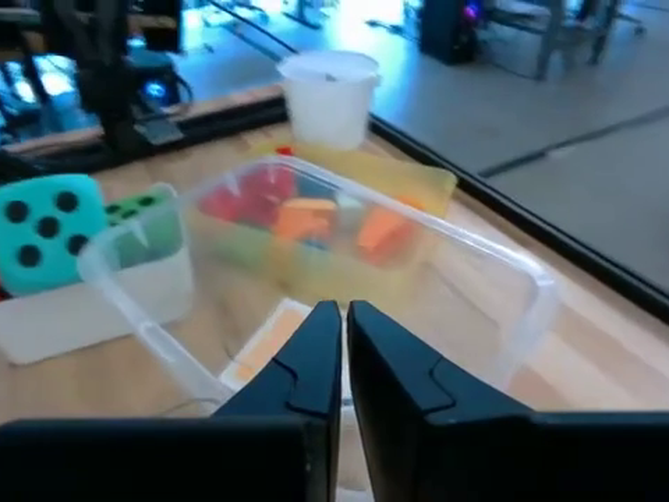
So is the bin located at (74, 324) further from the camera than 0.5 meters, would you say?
No.

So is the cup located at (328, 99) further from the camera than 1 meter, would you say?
No.

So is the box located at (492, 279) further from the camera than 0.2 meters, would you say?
Yes.

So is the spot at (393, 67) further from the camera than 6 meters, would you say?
No.

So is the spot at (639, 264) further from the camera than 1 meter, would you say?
Yes.

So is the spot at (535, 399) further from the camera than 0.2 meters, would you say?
Yes.

